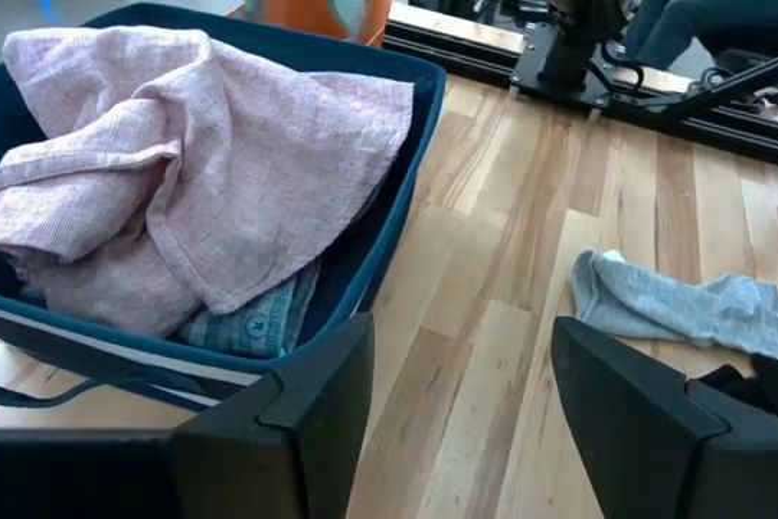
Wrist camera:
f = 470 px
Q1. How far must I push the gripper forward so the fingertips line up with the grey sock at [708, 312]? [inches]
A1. 10.3

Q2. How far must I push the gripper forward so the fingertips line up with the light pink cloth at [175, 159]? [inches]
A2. 6.3

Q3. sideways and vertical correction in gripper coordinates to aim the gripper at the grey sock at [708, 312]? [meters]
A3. right by 0.232; down by 0.118

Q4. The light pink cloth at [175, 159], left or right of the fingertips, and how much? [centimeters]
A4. left by 14.6

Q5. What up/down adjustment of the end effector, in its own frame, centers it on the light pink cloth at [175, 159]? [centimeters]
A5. up by 2.2

